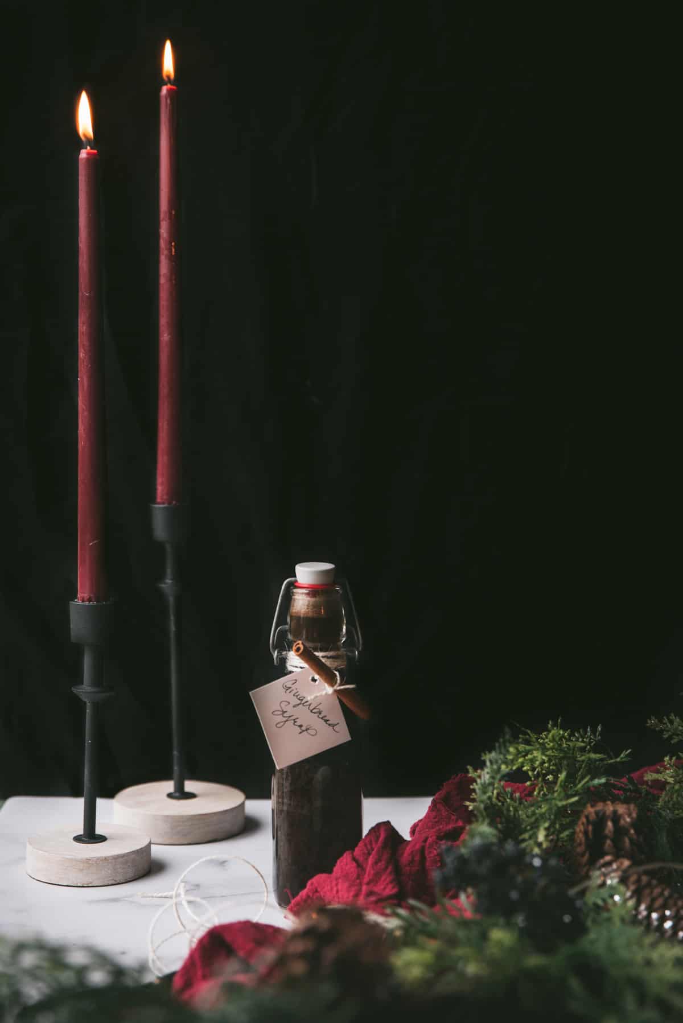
the coiled white string at (184, 902) to the black metal candlestick holder at (153, 796) dist (centimetres)	21.1
farther from lens, the red taper candle at (90, 374) or pixel (120, 212)	pixel (120, 212)
the coiled white string at (184, 902)/pixel (253, 514) farther from lens	pixel (253, 514)
the black metal candlestick holder at (153, 796) camera range (centimetres)	112.1
pixel (566, 296) depth beyond the glass bottle at (335, 770) (centimetres)	24.7
straight-line distance the red cloth napkin at (345, 883) to the red taper candle at (90, 374) (centimetres)	32.2
the pine cone at (335, 952) or the red cloth napkin at (345, 883) in front	pine cone
pixel (568, 523) z-depth (centimetres)	123.5
